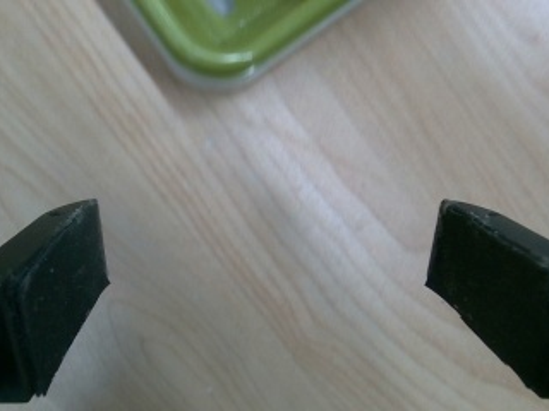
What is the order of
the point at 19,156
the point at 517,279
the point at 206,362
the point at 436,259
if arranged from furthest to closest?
the point at 206,362, the point at 19,156, the point at 436,259, the point at 517,279

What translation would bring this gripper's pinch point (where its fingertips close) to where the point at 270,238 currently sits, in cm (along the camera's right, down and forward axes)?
(-0.2, 0.8, 5.0)

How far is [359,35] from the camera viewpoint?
163 millimetres

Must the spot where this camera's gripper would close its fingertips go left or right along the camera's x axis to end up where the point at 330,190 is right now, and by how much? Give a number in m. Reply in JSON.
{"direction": "right", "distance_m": 0.024}

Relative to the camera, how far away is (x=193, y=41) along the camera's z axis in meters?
0.116

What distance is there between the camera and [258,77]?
0.157 m

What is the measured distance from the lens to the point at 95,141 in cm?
14.6

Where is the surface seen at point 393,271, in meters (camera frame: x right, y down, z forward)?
(0.055, 0.031, 0.177)

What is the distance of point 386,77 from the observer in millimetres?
167

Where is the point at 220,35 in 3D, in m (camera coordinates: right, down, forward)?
(-0.021, -0.066, 0.143)

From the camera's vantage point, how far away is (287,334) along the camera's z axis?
0.170 metres

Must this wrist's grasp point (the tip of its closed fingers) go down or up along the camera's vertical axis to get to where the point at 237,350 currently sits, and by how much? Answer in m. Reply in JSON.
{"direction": "down", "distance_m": 0.058}

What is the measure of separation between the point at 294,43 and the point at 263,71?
1.53 inches

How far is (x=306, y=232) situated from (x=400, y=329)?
0.067 meters

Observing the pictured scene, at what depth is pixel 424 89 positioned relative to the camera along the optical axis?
0.561ft

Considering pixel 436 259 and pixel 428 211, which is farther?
pixel 428 211

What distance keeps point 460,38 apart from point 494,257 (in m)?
0.135

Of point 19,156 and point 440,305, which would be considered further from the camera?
point 440,305

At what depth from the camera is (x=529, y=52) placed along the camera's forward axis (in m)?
0.178

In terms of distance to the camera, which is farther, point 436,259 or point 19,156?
point 19,156

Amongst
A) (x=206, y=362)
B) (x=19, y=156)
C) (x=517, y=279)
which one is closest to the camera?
(x=517, y=279)

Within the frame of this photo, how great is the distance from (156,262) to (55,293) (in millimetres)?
87

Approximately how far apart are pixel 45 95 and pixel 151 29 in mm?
58

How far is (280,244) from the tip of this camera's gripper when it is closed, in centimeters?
5.2

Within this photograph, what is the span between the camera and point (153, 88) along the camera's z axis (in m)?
0.148

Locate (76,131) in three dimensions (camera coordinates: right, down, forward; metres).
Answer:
(-0.080, -0.030, 0.144)

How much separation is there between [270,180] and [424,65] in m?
0.086
